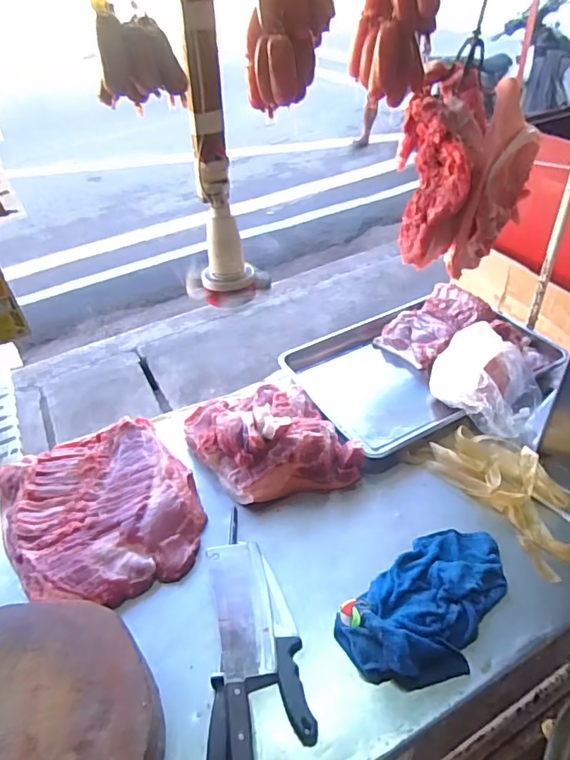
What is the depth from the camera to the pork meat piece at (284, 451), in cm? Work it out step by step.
Opposite edges: (187, 444), (360, 444)
True size across the view ~ 34.8 cm
Size in the image = 360 - 187 = 173 px
Focal length ~ 510 px
Depth = focal length * true size / size in the image = 510 * 34.8 / 173 = 102.6 cm
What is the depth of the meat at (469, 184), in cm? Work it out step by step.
Opposite edges: (474, 67), (426, 266)
True size across the view ~ 34.6 cm
Size in the image = sqrt((474 - 426)**2 + (266 - 67)**2) = 205 px
Depth = focal length * true size / size in the image = 510 * 34.6 / 205 = 86.1 cm
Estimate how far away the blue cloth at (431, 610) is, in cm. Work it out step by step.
Opposite edges: (340, 607), (494, 607)
True size across the view ~ 23.8 cm
Size in the image = 494 - 340 = 154 px
Depth = focal length * true size / size in the image = 510 * 23.8 / 154 = 78.8 cm
